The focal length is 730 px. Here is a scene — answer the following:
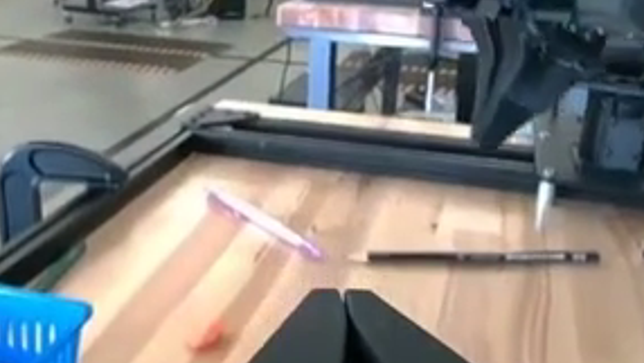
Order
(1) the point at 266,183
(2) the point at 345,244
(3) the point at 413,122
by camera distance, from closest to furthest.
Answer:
(2) the point at 345,244
(1) the point at 266,183
(3) the point at 413,122

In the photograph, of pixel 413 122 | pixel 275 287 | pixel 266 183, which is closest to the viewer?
pixel 275 287

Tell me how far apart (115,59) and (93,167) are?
13.768 ft

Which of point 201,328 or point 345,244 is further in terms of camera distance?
point 345,244

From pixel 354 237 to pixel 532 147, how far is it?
0.231 m

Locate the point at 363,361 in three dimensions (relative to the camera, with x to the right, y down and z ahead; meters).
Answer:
(0.005, 0.021, 0.084)

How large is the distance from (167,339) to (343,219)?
193 mm

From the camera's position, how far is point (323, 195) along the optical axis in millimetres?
591

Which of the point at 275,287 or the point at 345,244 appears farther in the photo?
the point at 345,244

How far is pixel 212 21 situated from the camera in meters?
5.258

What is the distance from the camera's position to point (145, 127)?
335.5 cm

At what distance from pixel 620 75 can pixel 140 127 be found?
298.9cm

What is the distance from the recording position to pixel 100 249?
48.3cm

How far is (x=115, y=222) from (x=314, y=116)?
0.986ft

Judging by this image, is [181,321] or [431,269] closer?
[181,321]

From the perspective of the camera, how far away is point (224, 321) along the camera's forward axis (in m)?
0.406

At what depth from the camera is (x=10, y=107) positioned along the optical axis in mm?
3599

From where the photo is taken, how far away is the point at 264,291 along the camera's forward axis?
44.2 centimetres

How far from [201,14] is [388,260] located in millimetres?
5052

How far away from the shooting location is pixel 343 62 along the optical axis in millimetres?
1754

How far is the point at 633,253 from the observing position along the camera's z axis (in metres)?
0.511

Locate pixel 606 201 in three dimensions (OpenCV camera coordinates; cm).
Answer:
(22.5, 1.7, 58.9)

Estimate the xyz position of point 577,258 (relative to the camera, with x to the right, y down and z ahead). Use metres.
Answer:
(0.171, 0.052, 0.498)
